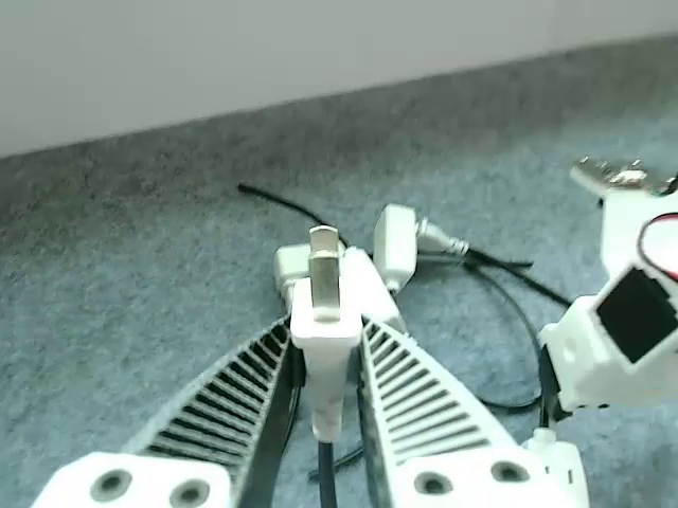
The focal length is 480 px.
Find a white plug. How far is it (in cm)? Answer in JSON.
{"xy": [325, 325], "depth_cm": 11.5}
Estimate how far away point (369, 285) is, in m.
0.270
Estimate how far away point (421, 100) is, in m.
0.448
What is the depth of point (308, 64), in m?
0.413
